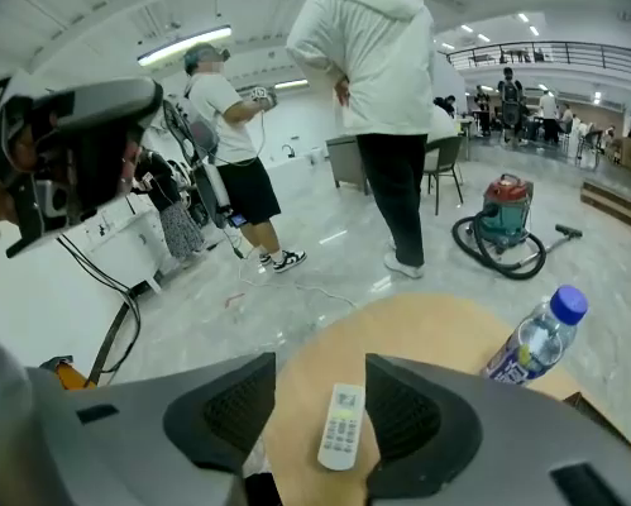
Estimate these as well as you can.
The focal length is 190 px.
(1) Tell me the distance from the viewpoint to the point at (330, 259). Tell me briefly.
Solution: The camera is 1.392 m from the point at (330, 259).
(2) Is the point at (472, 295) out past 0.4 m from the camera?
Solution: Yes
(3) From where this photo was taken, how far away is the untouched white rectangular remote control located at (340, 426)? Tell me briefly.
Solution: Close to 0.215 m.
(4) In the actual world, the round wooden counter located at (439, 328) is how far from the untouched white rectangular remote control located at (340, 426)? Tell me briefly.
Solution: I'd say 0.256 m.
(5) Which lies at a shorter distance from the camera: the point at (318, 337) or the point at (143, 292)? Tell me briefly.
Solution: Going with the point at (318, 337).
(6) Is the point at (333, 376) nearer the camera than the point at (330, 339), or is it the reverse? Tell me briefly.
Solution: That's the point at (333, 376).
(7) i need the depth for the round wooden counter located at (439, 328)
Tell me briefly.
Solution: Close to 0.323 m.
